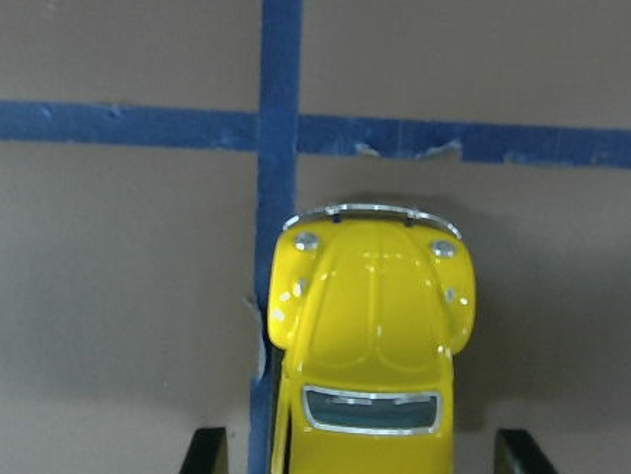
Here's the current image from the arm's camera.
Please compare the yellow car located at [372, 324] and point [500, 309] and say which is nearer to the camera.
The yellow car located at [372, 324] is nearer.
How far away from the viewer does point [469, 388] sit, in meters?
0.177 m or so.
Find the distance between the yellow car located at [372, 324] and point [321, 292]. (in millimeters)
Estimated: 13 mm.
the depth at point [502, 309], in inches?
Depth: 6.8 in.
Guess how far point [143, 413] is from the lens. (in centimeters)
Point [143, 413] sits about 17.6 cm away.
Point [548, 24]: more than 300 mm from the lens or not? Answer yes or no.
no
